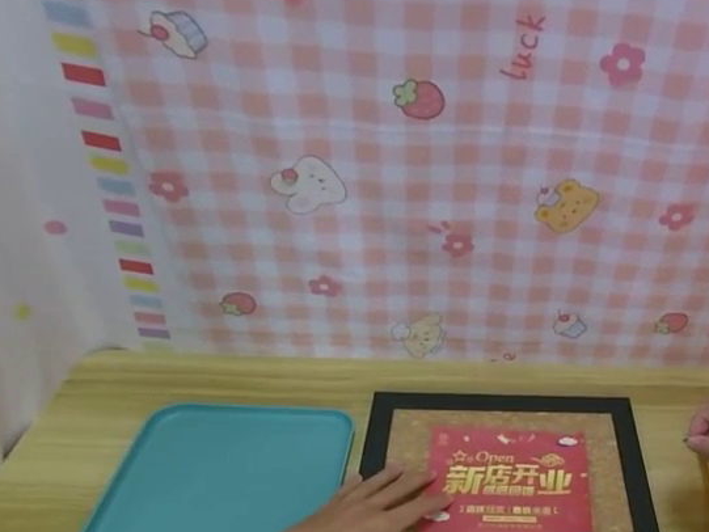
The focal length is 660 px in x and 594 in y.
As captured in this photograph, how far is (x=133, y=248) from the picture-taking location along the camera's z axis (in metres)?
0.80

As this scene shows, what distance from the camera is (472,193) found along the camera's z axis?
2.222ft

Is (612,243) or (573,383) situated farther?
(573,383)

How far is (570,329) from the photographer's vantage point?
76.0 cm

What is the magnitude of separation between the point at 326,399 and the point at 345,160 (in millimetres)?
300

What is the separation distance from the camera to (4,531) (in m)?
0.69

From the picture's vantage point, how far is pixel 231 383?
0.81m

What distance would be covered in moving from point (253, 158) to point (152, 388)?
0.33m

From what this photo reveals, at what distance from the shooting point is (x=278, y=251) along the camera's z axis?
755 millimetres

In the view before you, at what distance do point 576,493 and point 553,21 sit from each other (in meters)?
0.50

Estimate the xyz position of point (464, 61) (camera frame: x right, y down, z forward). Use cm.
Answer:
(9.7, -20.0, 58.8)

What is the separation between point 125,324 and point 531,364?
1.601 feet

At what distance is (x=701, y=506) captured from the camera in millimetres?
587

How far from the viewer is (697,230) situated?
64.1cm

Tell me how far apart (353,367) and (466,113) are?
0.36m

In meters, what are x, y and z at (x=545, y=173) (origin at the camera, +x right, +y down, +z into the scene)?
(0.189, -0.105, 0.646)

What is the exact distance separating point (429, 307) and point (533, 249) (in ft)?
0.50

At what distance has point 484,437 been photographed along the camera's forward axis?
69.6 cm

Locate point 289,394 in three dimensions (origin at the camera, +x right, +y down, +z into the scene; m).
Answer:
(-0.071, 0.165, 0.785)
